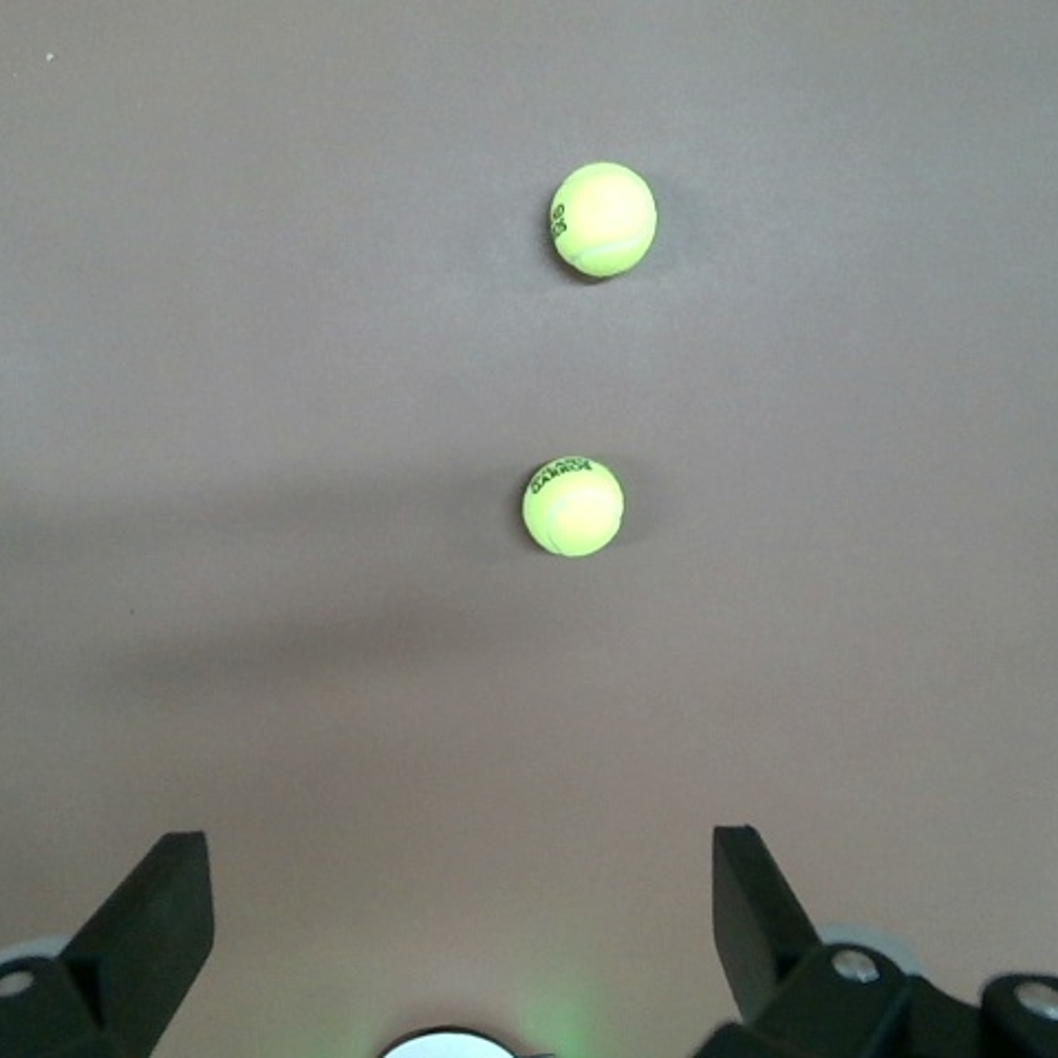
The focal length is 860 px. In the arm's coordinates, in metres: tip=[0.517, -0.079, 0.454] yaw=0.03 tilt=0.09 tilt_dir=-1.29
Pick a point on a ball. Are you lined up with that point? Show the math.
Ball: pixel (605, 208)
Going straight down, the gripper lands at: (483, 489)
Offset right in the picture ~ 0.077 m
Offset up in the picture ~ 0.182 m
Picture right, in the arm's axes = (cos(yaw), sin(yaw)) = (cos(0.03), sin(0.03)) = (1.000, 0.030)
Picture up, in the arm's axes = (-sin(yaw), cos(yaw)) = (-0.030, 1.000)
Move = offset right * picture right + offset up * picture up = 0.077 * (1.000, 0.030) + 0.182 * (-0.030, 1.000) = (0.072, 0.184) m
Target = tip + move = (0.517, -0.079) + (0.072, 0.184) = (0.589, 0.105) m
Distance to move = sqrt(0.072**2 + 0.184**2) = 0.198 m
Lined up (within 0.02 m)? 0.198 >= 0.02, so no
